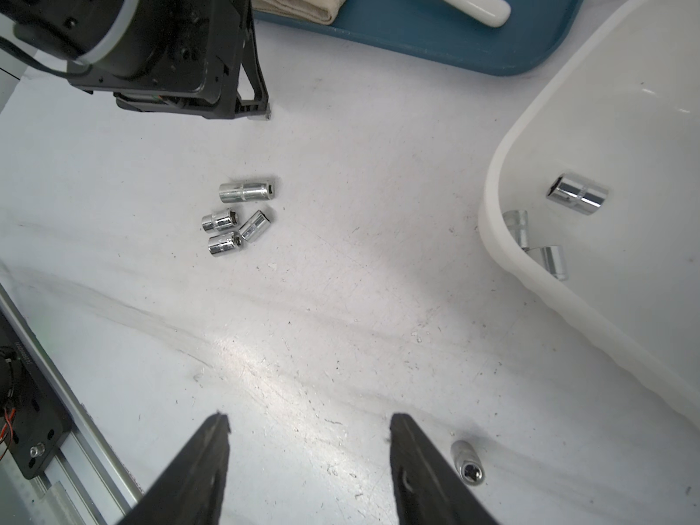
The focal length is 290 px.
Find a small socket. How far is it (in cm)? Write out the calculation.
Pixel: (219, 221)
Edges: (202, 227), (237, 216)
Span in the image = sqrt((237 - 202)**2 + (227 - 216)**2) = 37 px
True span ~ 3.3 cm
Depth = focal length * true span / span in the image = 290 * 3.3 / 37 = 25.9 cm
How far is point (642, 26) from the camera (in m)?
0.159
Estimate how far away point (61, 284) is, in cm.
32.3
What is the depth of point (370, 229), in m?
0.235
